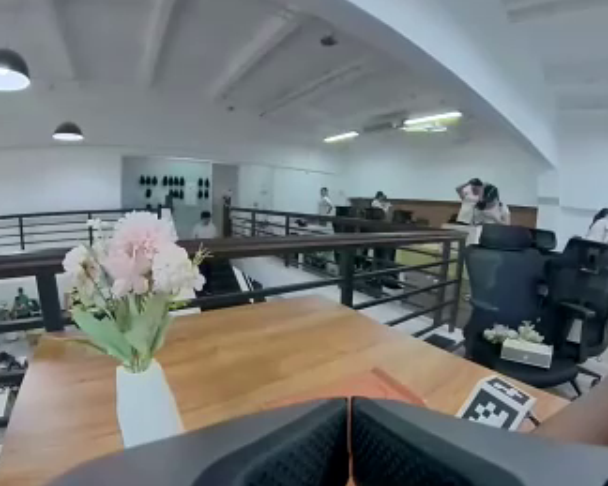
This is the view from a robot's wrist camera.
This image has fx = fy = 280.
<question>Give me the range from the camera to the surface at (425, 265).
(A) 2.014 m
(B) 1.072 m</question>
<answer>(A) 2.014 m</answer>
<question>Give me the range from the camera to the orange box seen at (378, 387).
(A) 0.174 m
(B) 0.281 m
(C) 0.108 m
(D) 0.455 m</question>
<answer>(D) 0.455 m</answer>
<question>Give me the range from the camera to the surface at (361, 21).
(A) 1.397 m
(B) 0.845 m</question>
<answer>(A) 1.397 m</answer>
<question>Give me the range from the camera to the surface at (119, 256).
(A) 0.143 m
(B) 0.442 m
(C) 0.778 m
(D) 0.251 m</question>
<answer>(D) 0.251 m</answer>
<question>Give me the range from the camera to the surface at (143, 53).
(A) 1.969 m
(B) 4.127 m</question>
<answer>(B) 4.127 m</answer>
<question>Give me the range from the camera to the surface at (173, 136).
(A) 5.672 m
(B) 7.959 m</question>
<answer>(A) 5.672 m</answer>
